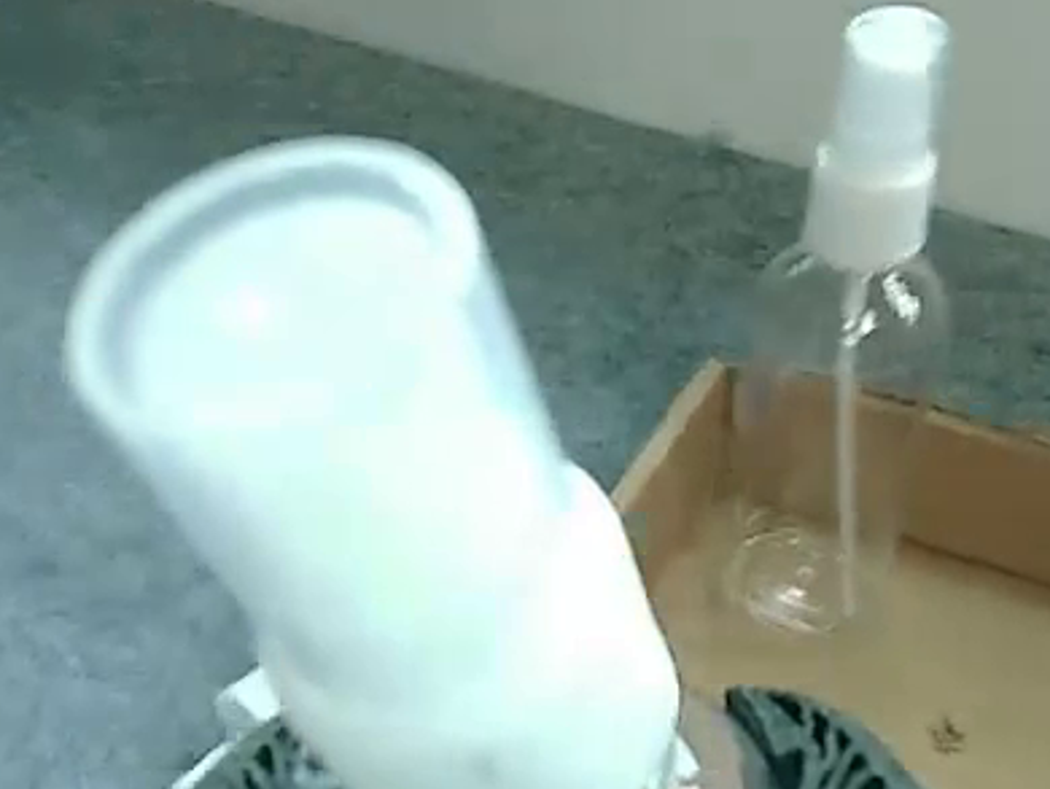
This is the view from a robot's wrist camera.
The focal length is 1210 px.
Is the bottle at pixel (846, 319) wider than a width of 2 centimeters?
(a) No
(b) Yes
Answer: b
what sideways direction should the bottle move in to be centred in the image horizontally?
(a) left
(b) right
Answer: a
